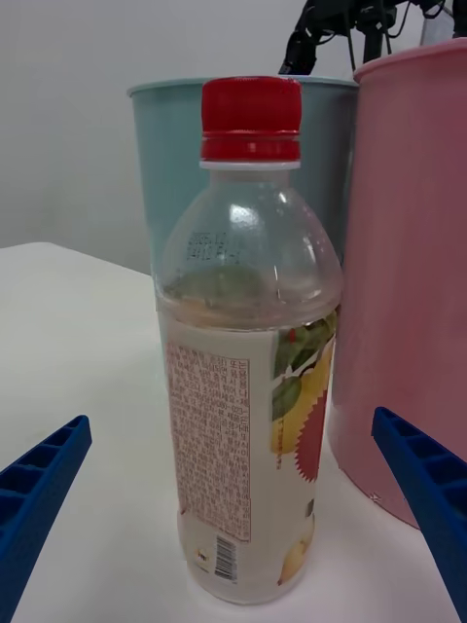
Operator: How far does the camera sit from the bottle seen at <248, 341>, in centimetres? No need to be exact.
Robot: 11 cm
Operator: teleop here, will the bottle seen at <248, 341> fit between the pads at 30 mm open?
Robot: No
